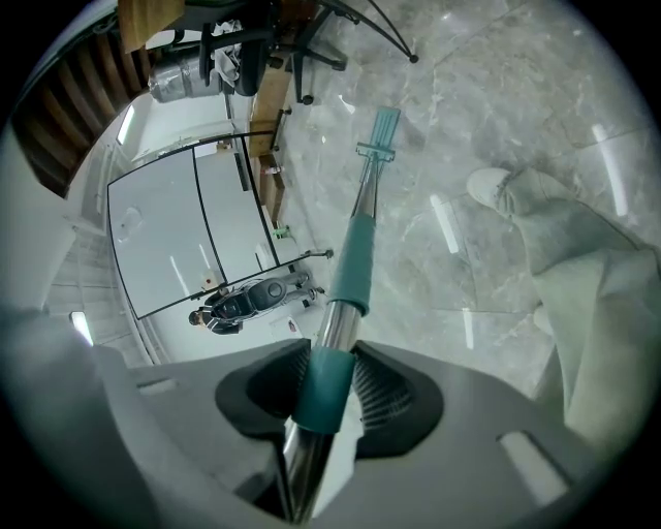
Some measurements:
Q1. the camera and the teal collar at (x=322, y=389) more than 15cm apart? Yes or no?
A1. No.

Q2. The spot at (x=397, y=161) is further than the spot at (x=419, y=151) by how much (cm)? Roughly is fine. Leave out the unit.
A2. 9

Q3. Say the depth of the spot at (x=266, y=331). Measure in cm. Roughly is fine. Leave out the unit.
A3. 214

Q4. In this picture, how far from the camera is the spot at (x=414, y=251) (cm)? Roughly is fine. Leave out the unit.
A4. 61

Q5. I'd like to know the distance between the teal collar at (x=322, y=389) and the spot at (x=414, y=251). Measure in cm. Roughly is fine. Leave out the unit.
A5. 65

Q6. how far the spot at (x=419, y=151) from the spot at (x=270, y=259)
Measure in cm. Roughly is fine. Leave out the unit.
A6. 172

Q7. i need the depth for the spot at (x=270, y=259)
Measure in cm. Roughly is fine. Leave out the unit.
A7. 176

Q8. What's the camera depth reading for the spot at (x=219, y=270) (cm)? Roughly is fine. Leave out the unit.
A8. 107

